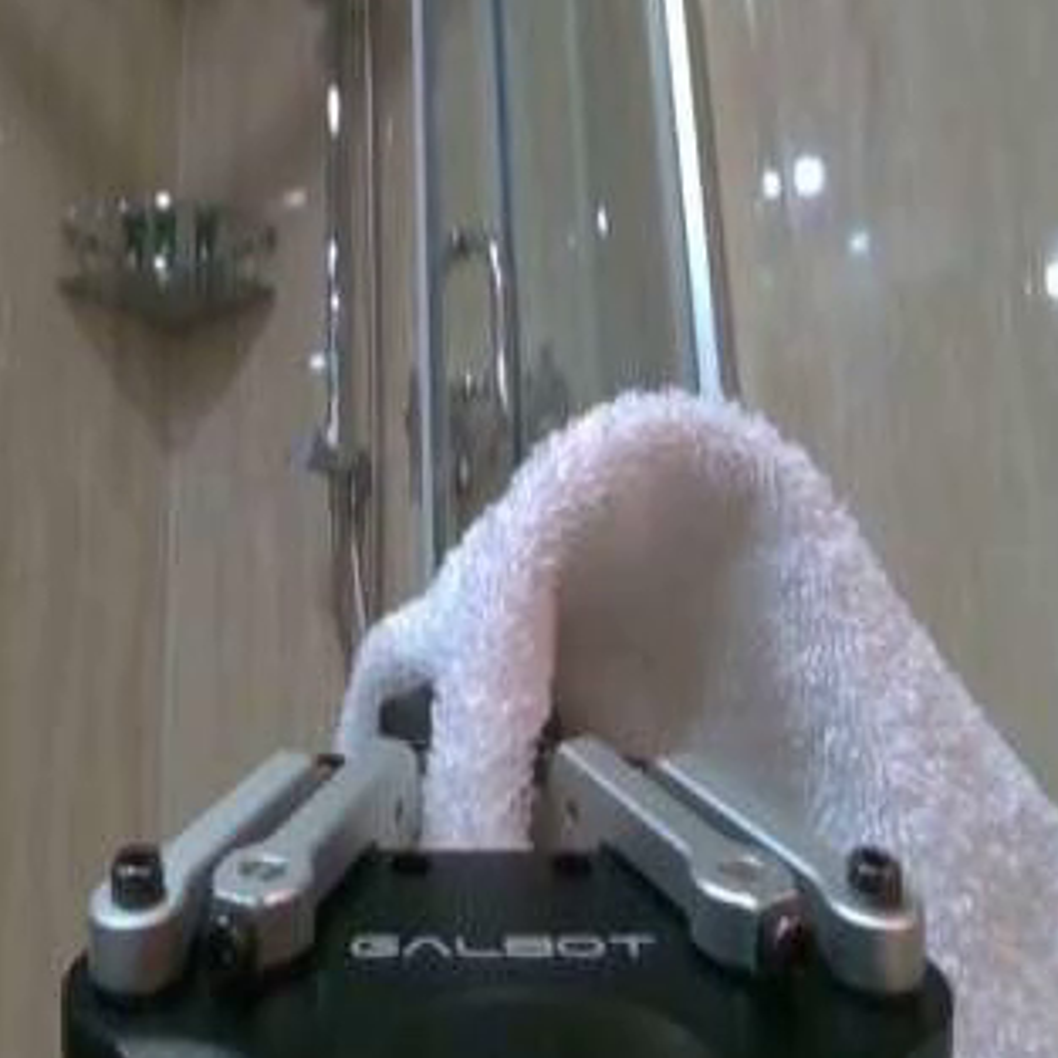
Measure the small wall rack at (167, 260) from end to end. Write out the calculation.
Real size ≈ 29.2 cm
Edges: (69, 260), (272, 260)
Size in the image = 272 - 69 = 203 px
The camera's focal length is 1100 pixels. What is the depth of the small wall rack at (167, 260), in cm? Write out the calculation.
Distance = focal length × real size / size in the image = 1100 × 29.2 / 203 = 158.2 cm
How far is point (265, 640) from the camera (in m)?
1.50
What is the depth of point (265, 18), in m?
1.75
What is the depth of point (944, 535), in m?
1.02
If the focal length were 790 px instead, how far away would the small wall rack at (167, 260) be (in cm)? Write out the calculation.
Distance = focal length × real size / size in the image = 790 × 29.2 / 203 = 113.6 cm
